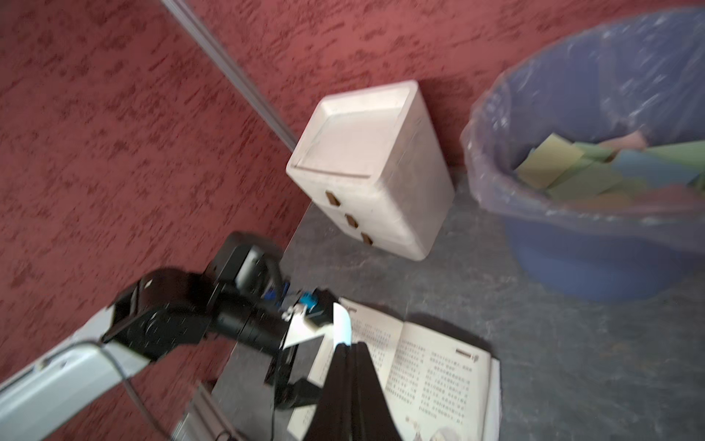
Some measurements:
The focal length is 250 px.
depth of the spot at pixel (336, 416)
I need it in millimetres. Roughly is fine. Spell it out.
Sixty-two millimetres

depth of the spot at pixel (76, 139)
I need it in millimetres. Roughly is fine. Spell it out.
Five hundred eight millimetres

depth of the lined bin near (595, 268)
I need it in millimetres. Roughly is fine. Spell it out.
Two hundred sixty-eight millimetres

depth of the spot at pixel (621, 175)
I need it in millimetres. Roughly is fine. Spell it out.
Two hundred ninety-eight millimetres

depth of the spot at pixel (54, 301)
I need it in millimetres. Roughly is fine. Spell it out.
Four hundred ninety-five millimetres

